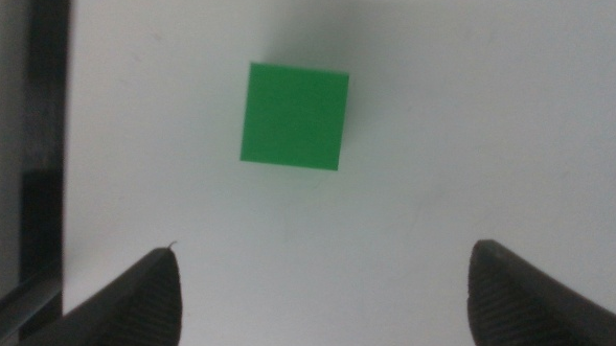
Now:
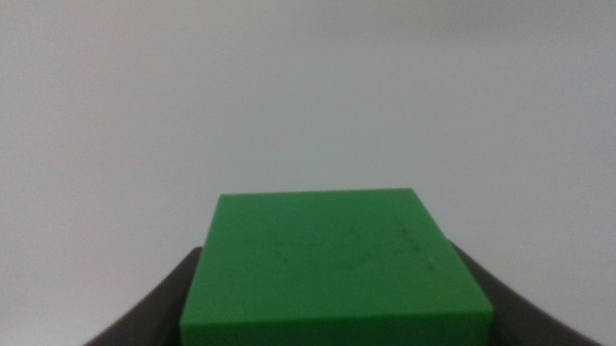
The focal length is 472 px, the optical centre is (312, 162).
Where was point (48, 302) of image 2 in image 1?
[219, 194]
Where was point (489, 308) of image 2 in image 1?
on the gripper
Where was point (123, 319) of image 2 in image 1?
on the gripper
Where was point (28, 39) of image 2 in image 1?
out of view
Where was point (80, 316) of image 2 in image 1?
[246, 208]
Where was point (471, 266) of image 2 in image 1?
on the gripper
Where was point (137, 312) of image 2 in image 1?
on the gripper
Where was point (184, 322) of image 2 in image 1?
on the gripper
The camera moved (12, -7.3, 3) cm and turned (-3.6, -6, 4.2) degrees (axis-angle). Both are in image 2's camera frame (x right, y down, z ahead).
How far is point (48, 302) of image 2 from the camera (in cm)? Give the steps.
Match in image 1: (219, 194)
Lens distortion: small
Corrected for the turn = (219, 194) rotated by (3.6, 6, -4.2) degrees = (271, 169)
Disparity in x = 271 - 48 = 223 px
Pixels from centre = 271 - 312 = -41 px
Depth = (focal length * move right - pixels from centre * move ahead) / disparity = (472 * 12 - (-41) * 3) / 223 = (5664 - (-123)) / 223 = 5787 / 223 = 26.0 cm
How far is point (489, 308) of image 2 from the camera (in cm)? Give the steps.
Match in image 1: it moves with the camera, so can't triangulate
Depth by eye: about 8.4 cm
